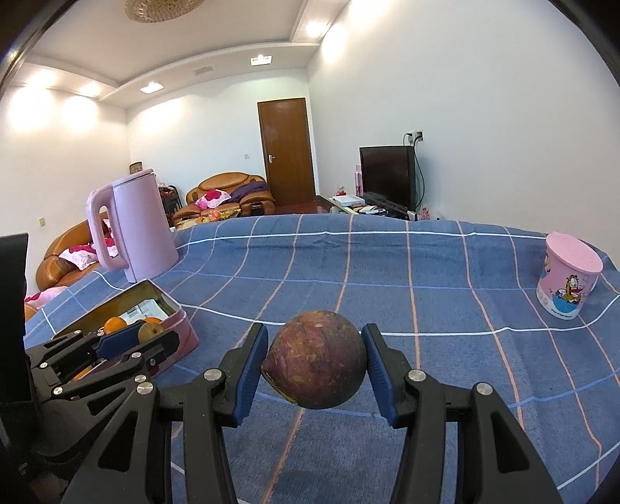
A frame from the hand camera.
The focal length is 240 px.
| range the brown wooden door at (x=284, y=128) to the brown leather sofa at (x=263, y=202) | 1674mm. |
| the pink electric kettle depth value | 377mm. |
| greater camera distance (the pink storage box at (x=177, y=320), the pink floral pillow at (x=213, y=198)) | The pink floral pillow. |
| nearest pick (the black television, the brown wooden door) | The black television. |
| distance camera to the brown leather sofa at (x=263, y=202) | 3195mm. |
